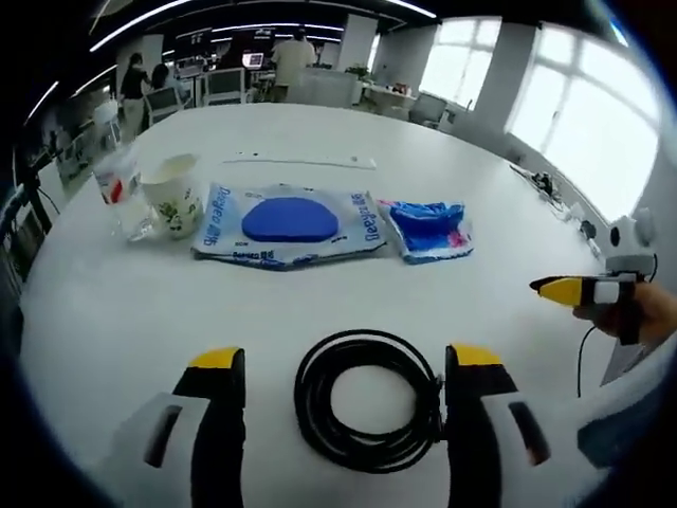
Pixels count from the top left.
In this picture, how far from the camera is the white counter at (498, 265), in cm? 29.4
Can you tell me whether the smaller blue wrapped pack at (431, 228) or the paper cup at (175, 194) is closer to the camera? paper cup
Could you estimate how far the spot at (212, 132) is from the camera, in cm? 44.9
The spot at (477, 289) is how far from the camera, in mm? 249
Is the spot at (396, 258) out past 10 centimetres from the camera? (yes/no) Yes
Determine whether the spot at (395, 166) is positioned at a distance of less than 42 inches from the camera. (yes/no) Yes
